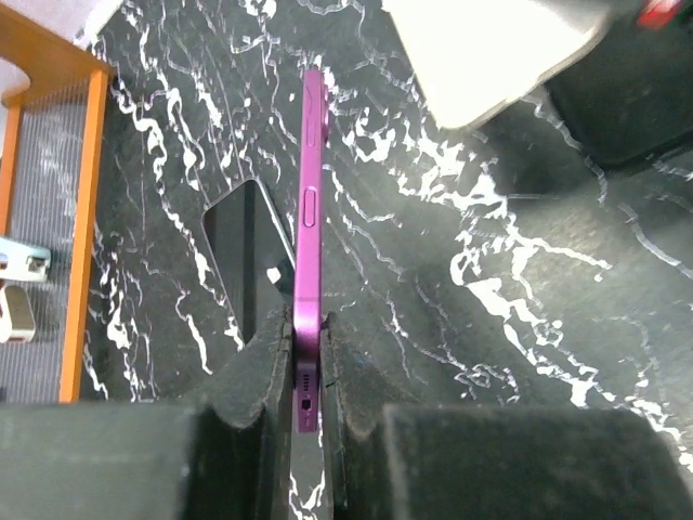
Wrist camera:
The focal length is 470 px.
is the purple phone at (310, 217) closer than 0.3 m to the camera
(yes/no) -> yes
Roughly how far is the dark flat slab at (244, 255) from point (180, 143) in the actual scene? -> approximately 0.147 m
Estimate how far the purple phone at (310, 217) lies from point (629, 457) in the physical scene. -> approximately 0.116 m
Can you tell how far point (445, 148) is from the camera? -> approximately 0.333 m
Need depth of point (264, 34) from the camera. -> approximately 0.424 m
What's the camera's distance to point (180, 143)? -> approximately 0.453 m
